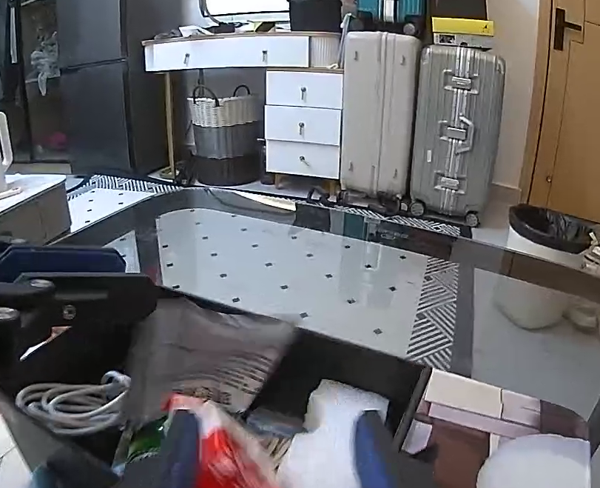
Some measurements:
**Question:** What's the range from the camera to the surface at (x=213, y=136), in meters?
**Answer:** 2.11 m

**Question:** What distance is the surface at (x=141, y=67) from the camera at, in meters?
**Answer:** 2.14 m

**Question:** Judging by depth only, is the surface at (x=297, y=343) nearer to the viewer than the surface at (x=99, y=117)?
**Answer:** Yep

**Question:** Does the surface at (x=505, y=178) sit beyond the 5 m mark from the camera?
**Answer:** Nope

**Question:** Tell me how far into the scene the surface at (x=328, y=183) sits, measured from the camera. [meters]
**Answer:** 2.07 m

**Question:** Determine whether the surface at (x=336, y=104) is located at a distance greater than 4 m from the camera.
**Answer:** Nope

